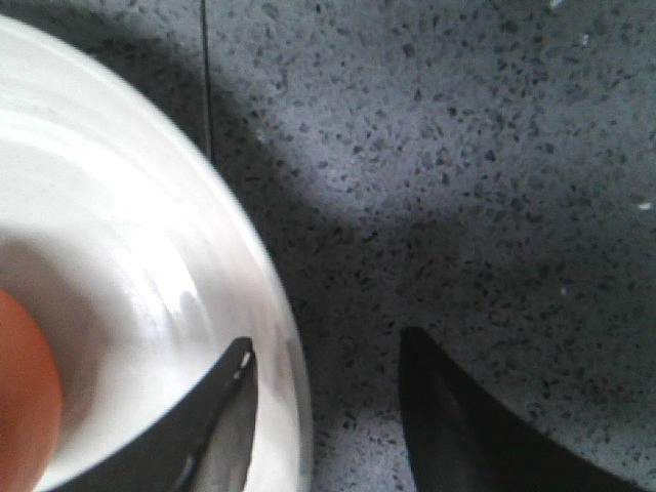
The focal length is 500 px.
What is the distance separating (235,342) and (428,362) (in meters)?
0.042

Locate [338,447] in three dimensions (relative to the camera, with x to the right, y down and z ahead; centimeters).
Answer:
(0.4, 6.1, 14.4)

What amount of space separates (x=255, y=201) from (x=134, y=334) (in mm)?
53

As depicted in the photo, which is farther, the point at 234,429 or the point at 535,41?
the point at 535,41

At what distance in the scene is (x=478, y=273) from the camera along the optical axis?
13.5cm

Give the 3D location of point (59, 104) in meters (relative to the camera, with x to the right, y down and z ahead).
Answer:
(-0.068, -0.033, 0.130)

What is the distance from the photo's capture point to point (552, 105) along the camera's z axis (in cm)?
12.8

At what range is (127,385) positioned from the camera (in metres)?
0.149

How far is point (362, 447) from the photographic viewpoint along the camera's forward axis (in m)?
0.143

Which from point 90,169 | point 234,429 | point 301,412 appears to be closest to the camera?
point 234,429

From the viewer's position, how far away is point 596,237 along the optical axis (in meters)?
0.131

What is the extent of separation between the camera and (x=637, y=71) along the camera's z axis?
0.411ft

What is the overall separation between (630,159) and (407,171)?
0.055m

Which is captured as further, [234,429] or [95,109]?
[95,109]

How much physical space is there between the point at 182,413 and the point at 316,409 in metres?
0.069

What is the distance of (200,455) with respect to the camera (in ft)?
0.228

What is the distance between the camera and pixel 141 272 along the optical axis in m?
0.143

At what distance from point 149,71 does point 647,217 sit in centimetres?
13.6

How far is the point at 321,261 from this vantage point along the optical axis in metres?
0.140

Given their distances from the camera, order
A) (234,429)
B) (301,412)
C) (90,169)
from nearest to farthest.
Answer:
1. (234,429)
2. (301,412)
3. (90,169)

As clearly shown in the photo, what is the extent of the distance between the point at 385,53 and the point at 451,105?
2.1 cm

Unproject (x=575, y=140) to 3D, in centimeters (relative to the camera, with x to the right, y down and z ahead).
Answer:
(6.3, -2.4, 12.9)
